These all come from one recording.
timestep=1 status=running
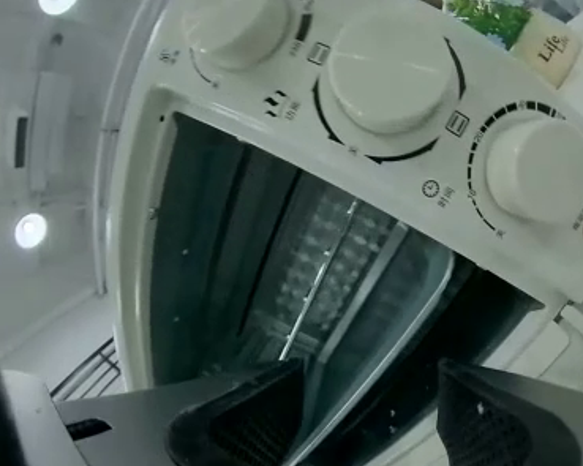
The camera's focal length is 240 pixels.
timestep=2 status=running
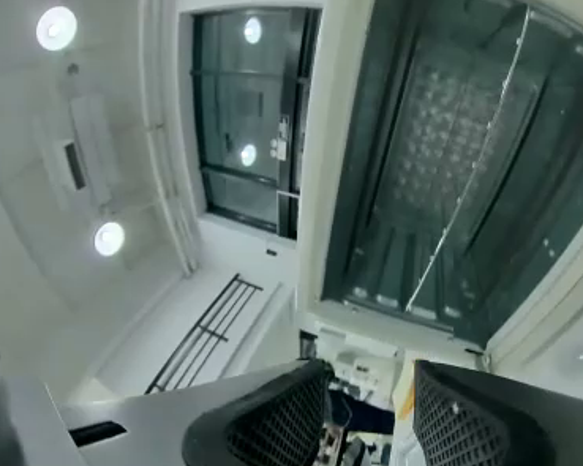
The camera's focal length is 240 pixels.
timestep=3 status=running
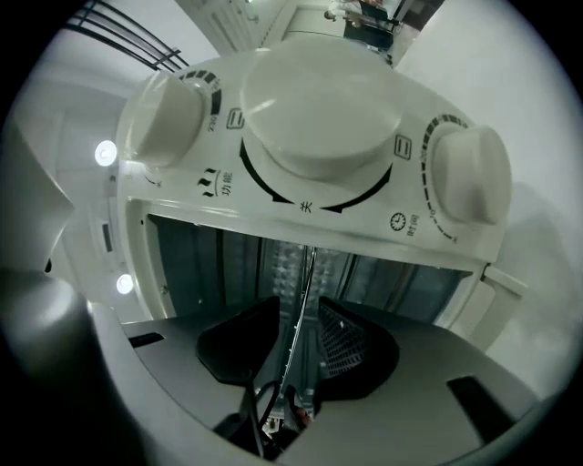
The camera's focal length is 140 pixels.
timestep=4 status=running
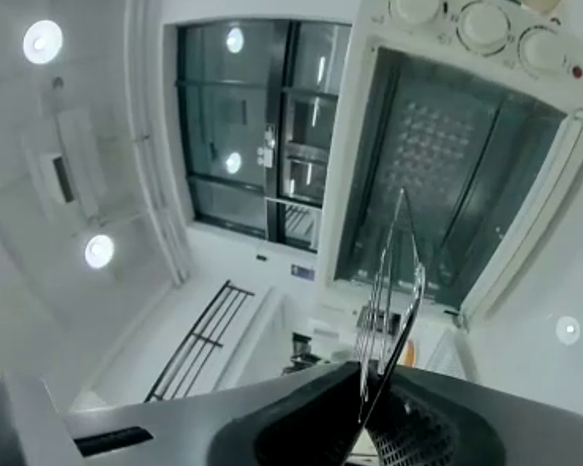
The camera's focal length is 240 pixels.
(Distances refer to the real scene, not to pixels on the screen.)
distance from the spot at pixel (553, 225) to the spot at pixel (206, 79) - 4398 mm
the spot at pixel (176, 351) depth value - 4003 mm
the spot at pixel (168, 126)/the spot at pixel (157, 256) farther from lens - The spot at pixel (157, 256)
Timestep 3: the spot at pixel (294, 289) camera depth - 319 mm
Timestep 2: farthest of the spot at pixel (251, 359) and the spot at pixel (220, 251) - The spot at pixel (220, 251)
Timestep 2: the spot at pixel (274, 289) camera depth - 4694 mm
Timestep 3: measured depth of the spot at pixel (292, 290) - 320 mm
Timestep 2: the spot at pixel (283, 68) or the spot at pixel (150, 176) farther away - The spot at pixel (150, 176)
